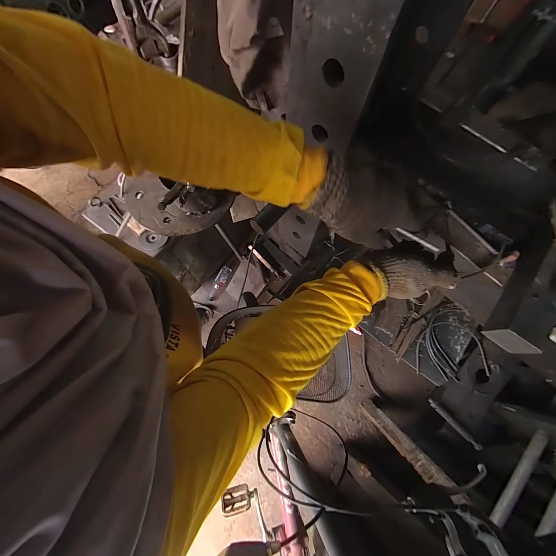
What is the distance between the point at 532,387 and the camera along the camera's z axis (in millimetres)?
852

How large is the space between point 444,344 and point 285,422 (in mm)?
673

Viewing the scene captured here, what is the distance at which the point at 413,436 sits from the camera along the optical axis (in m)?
1.045

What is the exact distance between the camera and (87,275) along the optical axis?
18.9cm

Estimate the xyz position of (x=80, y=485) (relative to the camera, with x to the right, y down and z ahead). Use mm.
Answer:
(-99, 104, 129)

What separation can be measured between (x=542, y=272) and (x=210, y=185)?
0.463 m

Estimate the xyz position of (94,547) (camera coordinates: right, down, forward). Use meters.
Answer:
(-0.088, 0.129, 0.124)

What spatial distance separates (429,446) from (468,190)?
0.925m

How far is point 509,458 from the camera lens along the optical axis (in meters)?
0.822

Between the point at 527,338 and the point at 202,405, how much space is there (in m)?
0.409

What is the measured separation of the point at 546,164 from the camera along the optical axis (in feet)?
1.545

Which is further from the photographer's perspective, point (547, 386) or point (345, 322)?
point (547, 386)

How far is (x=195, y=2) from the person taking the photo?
0.442 meters

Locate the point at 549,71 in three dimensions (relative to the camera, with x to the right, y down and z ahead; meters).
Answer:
(1.623, -1.232, 1.553)

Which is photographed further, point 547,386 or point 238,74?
point 547,386

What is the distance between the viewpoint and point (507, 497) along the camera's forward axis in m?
0.594

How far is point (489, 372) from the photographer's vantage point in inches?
35.33

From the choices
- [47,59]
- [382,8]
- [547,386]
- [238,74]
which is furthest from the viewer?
[547,386]

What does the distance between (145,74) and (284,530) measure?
103.8cm

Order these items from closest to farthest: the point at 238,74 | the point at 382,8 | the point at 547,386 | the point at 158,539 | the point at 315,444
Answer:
the point at 158,539 → the point at 382,8 → the point at 238,74 → the point at 547,386 → the point at 315,444

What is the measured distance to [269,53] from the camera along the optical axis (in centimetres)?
40.6

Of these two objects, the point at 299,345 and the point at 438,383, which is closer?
the point at 299,345

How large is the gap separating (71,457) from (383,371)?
133.3 cm
